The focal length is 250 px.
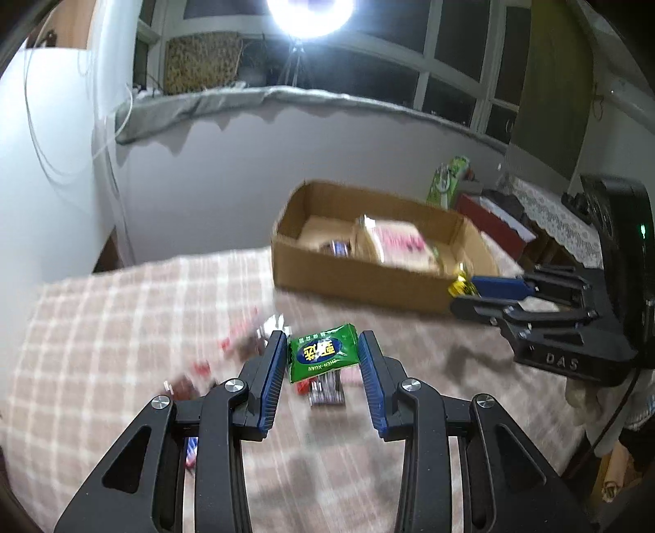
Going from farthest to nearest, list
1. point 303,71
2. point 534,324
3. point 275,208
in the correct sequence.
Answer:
point 303,71 > point 275,208 > point 534,324

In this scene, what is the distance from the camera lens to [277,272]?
0.252 metres

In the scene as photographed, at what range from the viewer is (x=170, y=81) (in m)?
0.744

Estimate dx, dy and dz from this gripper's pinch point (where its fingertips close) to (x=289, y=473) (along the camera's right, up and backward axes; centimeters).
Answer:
(-2.3, -10.3, -0.2)

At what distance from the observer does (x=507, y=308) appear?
0.127 meters

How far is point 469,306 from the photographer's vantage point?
0.155 metres

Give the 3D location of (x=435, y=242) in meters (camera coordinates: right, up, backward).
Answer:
(0.180, 0.048, -0.374)

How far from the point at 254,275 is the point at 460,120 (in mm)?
2111

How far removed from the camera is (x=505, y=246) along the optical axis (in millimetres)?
688

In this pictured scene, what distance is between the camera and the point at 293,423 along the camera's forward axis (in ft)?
0.540

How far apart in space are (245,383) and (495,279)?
0.629ft

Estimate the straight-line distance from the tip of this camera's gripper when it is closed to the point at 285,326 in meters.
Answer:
0.108

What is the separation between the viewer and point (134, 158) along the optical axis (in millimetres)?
460

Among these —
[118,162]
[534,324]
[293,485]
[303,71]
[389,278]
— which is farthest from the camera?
[303,71]

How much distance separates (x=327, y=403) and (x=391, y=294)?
4.90 inches

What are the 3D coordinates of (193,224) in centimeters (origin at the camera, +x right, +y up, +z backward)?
(-37.4, 13.8, -65.1)

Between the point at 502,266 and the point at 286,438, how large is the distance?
42.7 cm

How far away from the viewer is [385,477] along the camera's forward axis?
13.4 centimetres

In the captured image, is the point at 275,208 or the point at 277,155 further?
the point at 275,208

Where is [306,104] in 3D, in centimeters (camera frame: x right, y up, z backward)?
(-4.3, 43.7, -55.2)

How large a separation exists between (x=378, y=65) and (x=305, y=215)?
56.20 inches

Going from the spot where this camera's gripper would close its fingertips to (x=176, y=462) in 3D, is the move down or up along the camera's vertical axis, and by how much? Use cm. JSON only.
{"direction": "down", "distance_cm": 2.0}

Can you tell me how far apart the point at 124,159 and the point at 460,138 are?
3.659 ft

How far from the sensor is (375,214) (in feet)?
1.203

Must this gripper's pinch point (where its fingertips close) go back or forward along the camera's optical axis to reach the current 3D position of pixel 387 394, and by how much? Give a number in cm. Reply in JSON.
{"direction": "back", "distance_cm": 5.8}

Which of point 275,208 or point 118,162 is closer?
point 118,162

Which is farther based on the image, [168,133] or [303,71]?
[303,71]
